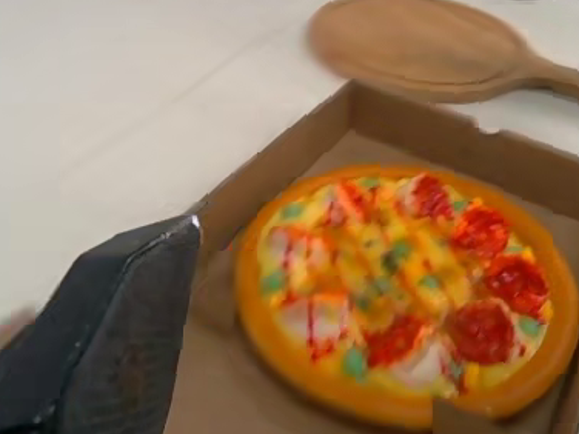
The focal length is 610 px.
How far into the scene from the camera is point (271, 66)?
518mm

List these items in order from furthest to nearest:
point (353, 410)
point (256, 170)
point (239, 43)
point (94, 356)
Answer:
point (239, 43) > point (256, 170) > point (353, 410) > point (94, 356)

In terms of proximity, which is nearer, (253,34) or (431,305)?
(431,305)

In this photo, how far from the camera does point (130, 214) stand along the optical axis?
37.3 cm

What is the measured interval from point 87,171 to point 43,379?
36.2cm

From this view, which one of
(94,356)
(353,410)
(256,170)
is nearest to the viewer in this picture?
(94,356)

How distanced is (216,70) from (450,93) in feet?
0.636

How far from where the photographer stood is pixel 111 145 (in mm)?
427

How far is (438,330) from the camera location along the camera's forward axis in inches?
10.27

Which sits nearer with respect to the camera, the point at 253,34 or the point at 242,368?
the point at 242,368

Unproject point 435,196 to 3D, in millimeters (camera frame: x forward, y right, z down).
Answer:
(323, 79, -11)

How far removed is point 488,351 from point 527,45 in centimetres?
37.7

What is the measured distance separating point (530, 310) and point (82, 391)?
0.246 m

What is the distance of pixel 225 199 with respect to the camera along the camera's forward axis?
12.98 inches

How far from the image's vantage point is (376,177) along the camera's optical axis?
0.337 meters

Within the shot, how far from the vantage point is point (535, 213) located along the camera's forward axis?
361 mm

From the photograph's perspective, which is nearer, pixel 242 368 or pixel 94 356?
pixel 94 356

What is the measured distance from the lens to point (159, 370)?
0.084m

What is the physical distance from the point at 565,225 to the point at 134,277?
33.4 centimetres

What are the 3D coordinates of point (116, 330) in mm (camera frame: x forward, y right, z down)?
(70, -19, 12)

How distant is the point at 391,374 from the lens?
0.251 m

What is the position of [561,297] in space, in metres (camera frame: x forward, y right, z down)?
(0.280, 0.129, 0.039)

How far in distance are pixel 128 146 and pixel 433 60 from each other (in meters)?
0.265
